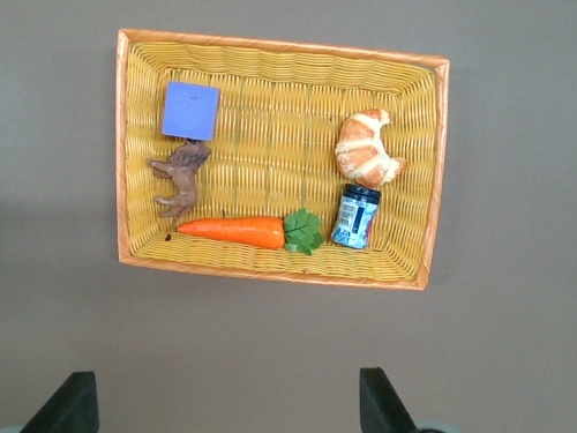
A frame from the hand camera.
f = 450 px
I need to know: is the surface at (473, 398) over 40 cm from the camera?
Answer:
Yep
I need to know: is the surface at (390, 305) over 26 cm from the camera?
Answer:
Yep
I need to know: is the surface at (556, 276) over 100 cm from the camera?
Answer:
Nope
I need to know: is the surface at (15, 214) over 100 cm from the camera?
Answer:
Nope
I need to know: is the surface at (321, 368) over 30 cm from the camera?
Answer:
Yep
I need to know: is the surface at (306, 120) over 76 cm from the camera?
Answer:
Nope
